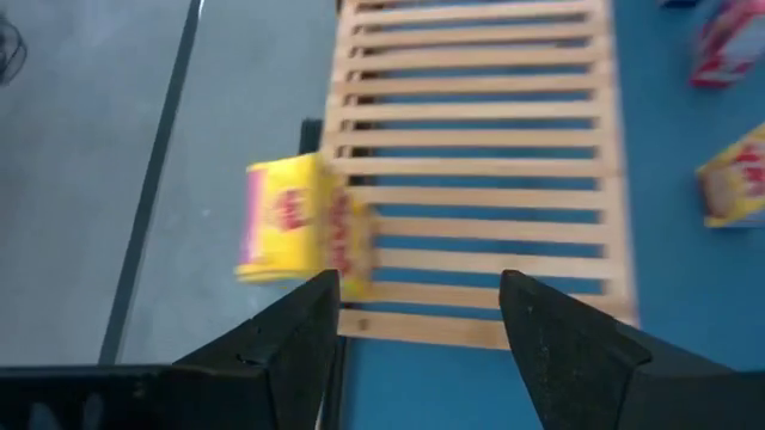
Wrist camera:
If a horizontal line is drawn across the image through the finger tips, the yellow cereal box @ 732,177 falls above it.
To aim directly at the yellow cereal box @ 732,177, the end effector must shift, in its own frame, down.
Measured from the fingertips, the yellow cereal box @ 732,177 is 44.6 cm away.
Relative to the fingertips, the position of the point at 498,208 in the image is higher.
